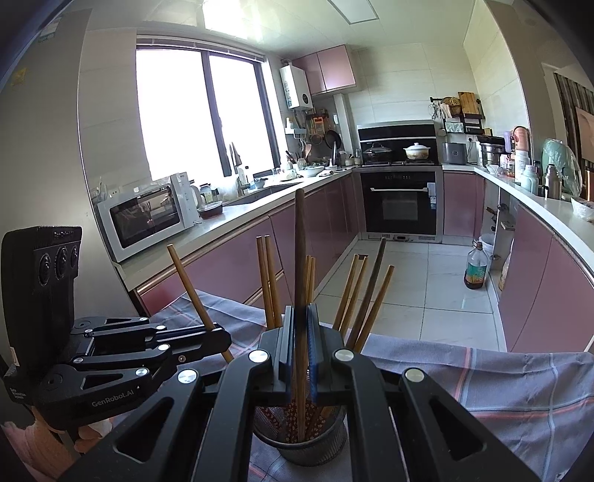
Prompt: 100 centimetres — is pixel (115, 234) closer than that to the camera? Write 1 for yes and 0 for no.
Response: 1

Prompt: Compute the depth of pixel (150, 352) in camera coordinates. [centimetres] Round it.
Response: Around 10 centimetres.

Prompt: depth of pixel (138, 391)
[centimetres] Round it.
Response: Around 8 centimetres.

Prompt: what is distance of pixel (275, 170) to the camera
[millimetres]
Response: Around 2215 millimetres.

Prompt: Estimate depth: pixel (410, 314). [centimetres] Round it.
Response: Around 130 centimetres.

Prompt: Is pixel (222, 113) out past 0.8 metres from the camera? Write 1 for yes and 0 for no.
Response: 1

